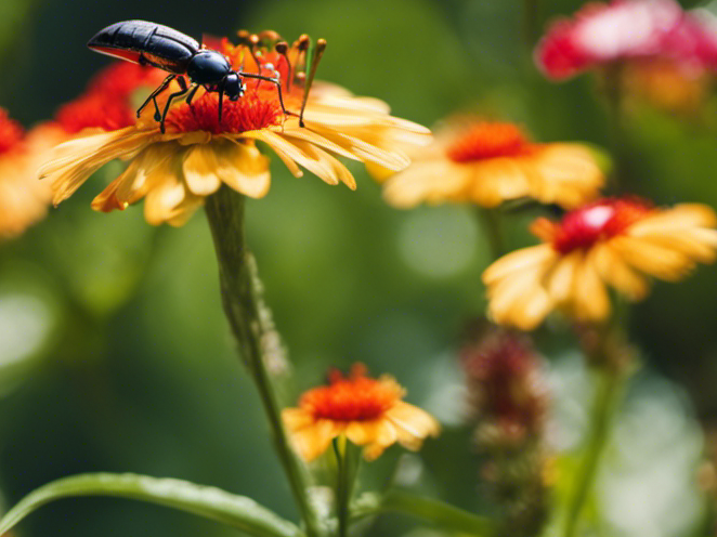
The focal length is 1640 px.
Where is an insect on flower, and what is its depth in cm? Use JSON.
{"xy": [178, 63], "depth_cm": 18.3}
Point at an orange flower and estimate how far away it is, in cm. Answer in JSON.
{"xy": [233, 142], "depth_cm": 17.4}
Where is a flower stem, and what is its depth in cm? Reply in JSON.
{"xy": [256, 340], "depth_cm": 17.1}
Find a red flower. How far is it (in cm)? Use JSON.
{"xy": [638, 38], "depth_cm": 23.2}
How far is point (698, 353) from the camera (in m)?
0.31
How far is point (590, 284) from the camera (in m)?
0.18
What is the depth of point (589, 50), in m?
0.23
